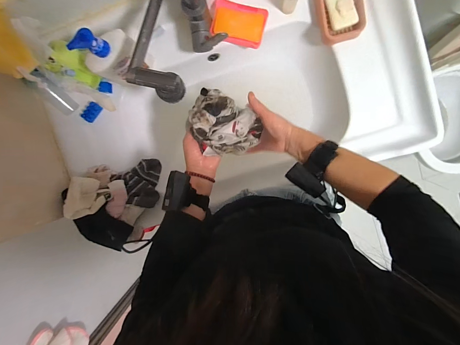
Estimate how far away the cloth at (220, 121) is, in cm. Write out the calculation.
Edges: (186, 125), (262, 125)
Actual span ≈ 14.5 cm
Span in pixels = 262 - 186 = 76 px
Focal length ≈ 250 px
Distance from the camera = focal length * actual span / span in pixels = 250 * 14.5 / 76 = 47.7 cm
